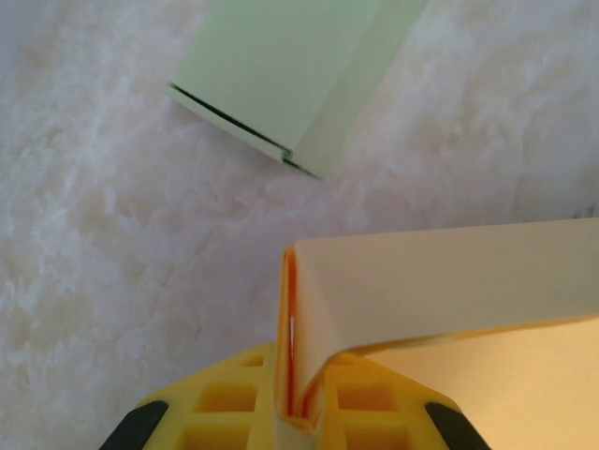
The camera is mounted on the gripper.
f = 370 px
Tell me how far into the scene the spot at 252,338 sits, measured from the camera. 0.230 meters
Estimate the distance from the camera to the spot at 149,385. 0.259 meters
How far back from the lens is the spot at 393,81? 0.211 meters
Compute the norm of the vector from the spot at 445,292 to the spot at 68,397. 0.325 meters
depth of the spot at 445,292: 0.078 meters
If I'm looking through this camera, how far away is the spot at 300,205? 0.227 meters
